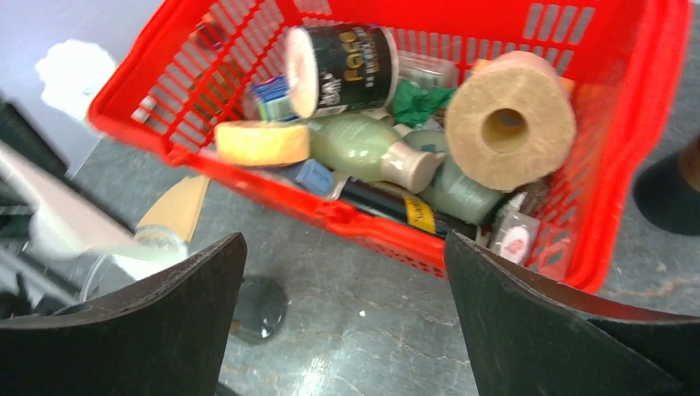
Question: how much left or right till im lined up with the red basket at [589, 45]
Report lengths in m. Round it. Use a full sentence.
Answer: I need to move sideways to line up with the red basket at [589, 45], and the move is 0.25 m right.

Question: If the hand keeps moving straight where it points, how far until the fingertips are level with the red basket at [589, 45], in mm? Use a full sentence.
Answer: The red basket at [589, 45] lies ahead of the gripper tips, along the gripper axis, by 261 mm.

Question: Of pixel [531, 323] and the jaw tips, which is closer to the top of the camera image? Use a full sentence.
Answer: The jaw tips are closer to the top edge than pixel [531, 323].

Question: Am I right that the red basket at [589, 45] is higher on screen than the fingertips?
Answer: Yes.

